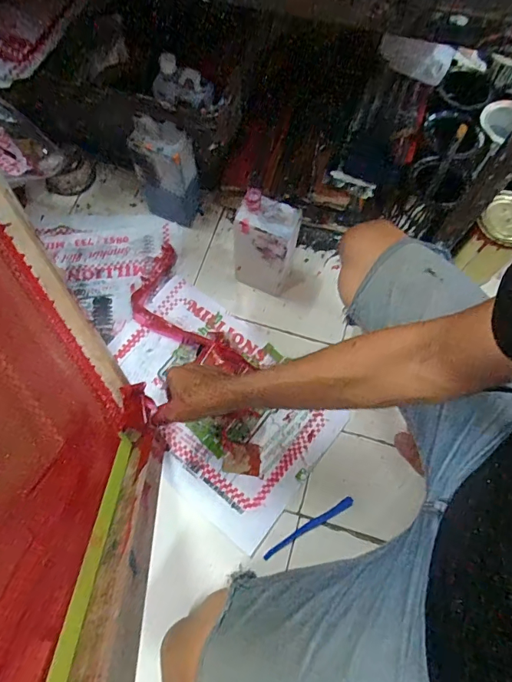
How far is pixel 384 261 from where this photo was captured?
1.887 ft

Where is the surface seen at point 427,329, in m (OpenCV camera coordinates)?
(0.163, -0.011, 0.410)

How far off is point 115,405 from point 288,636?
377 mm

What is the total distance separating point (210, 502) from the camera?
68.8 cm

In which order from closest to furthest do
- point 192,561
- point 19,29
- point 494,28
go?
1. point 494,28
2. point 192,561
3. point 19,29

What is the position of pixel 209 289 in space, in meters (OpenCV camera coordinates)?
(-0.088, -0.098, 0.811)

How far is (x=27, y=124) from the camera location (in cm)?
72.2

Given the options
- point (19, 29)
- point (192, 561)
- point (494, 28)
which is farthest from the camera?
point (19, 29)

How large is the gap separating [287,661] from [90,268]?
2.290 ft

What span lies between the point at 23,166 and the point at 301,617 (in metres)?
0.779

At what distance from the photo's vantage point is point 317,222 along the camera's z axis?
2.773 feet

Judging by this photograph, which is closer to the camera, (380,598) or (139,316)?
(380,598)

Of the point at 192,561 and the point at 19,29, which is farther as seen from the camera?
the point at 19,29

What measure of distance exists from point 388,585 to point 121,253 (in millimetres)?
703

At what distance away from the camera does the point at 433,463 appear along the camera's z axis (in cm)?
51.0

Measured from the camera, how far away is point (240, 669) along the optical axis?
470mm

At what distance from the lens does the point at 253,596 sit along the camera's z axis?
1.697 feet

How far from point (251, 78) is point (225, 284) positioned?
34.0cm

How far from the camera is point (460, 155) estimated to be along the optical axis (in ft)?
2.468

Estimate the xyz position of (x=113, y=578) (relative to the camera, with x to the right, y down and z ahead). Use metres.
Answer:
(-0.136, 0.228, 0.407)

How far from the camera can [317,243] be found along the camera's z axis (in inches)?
33.65

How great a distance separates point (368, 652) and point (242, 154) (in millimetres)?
745

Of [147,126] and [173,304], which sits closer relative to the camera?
[147,126]
